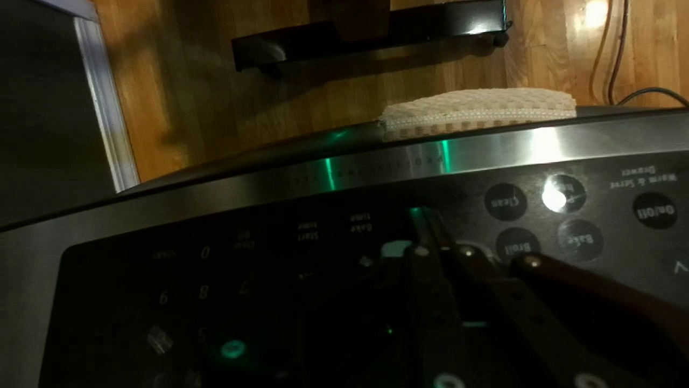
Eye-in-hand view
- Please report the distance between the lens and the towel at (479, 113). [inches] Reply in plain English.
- The towel at (479, 113) is at a depth of 12.7 in.
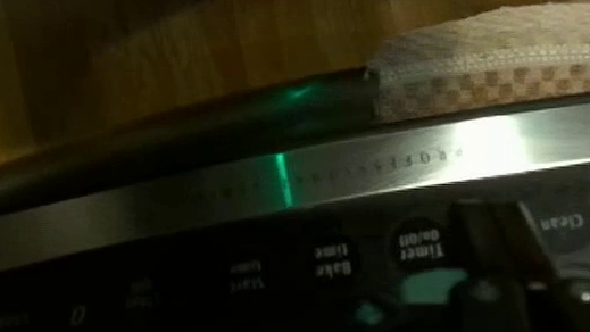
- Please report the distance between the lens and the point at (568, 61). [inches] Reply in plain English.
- The point at (568, 61) is at a depth of 14.8 in.
